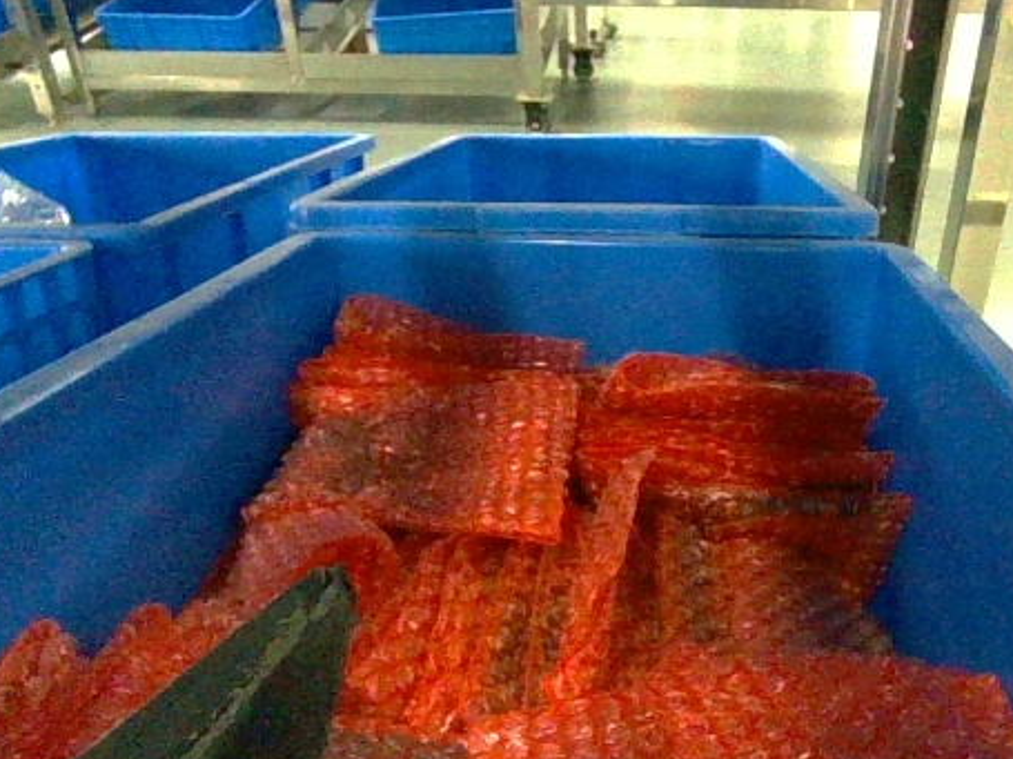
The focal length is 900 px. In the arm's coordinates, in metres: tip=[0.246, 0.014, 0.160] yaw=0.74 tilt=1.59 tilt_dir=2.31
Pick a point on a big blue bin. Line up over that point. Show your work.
Big blue bin: at (23, 521)
Spot straight below the gripper: below the image
Offset right in the image ≈ -0.198 m
Offset up in the image ≈ 0.144 m
Image right, in the arm's axes = (cos(yaw), sin(yaw)) = (cos(0.74), sin(0.74)) = (0.738, 0.674)
Image up, in the arm's axes = (-sin(yaw), cos(yaw)) = (-0.674, 0.738)
Move = offset right * image right + offset up * image up = -0.198 * (0.738, 0.674) + 0.144 * (-0.674, 0.738) = (-0.243, -0.027) m
Goal = tip + move = (0.246, 0.014) + (-0.243, -0.027) = (0.003, -0.013) m
Length of the move = sqrt((-0.243)^2 + (-0.027)^2) = 0.244 m
Lined up before moving (within 0.02 m)? 0.244 >= 0.02, so no
